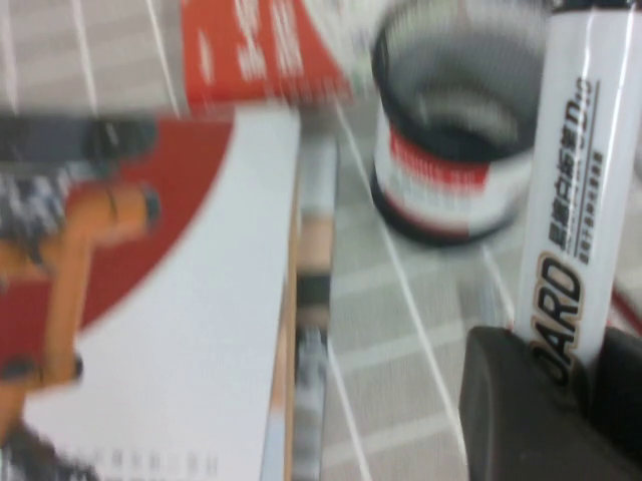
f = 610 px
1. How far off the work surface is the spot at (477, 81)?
0.080 m
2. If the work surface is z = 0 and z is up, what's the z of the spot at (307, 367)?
0.000 m
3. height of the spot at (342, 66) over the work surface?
0.021 m
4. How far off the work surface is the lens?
0.304 m
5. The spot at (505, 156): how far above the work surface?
0.100 m
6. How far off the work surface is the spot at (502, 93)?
0.081 m
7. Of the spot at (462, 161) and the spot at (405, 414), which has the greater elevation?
the spot at (462, 161)
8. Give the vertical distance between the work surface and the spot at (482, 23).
0.103 m
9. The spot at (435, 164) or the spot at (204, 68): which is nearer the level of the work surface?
the spot at (204, 68)
